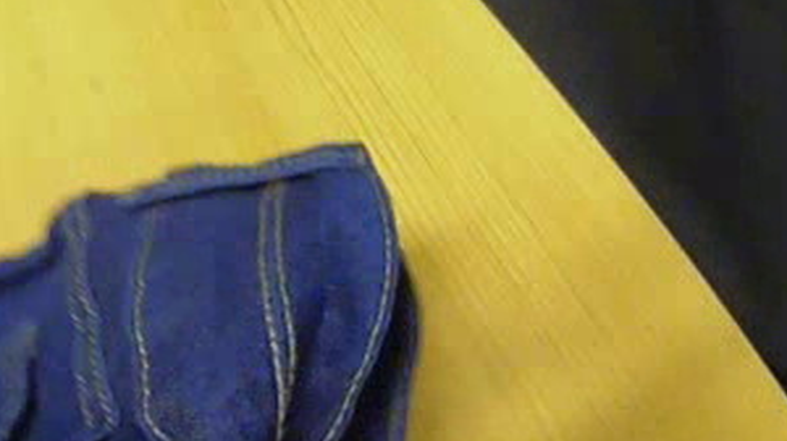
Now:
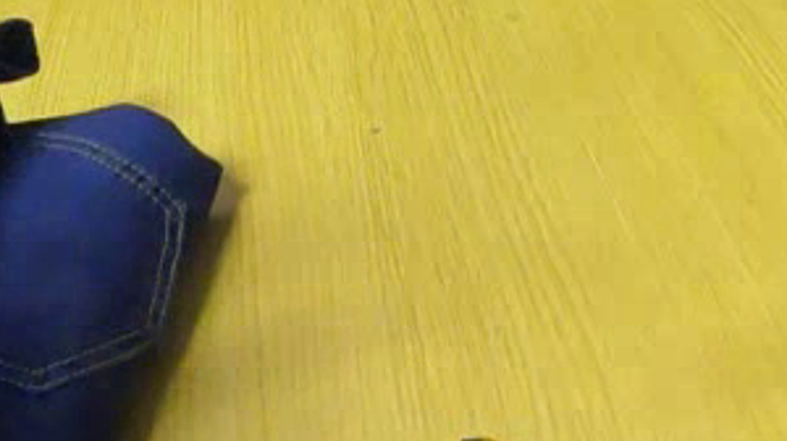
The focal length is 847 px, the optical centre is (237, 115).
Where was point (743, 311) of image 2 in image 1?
out of view
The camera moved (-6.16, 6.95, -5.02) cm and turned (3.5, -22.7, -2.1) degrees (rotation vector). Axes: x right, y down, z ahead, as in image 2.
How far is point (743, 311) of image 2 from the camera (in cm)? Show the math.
Same point in image 1: out of view, so can't triangulate
Depth by eye ~ 24.8 cm
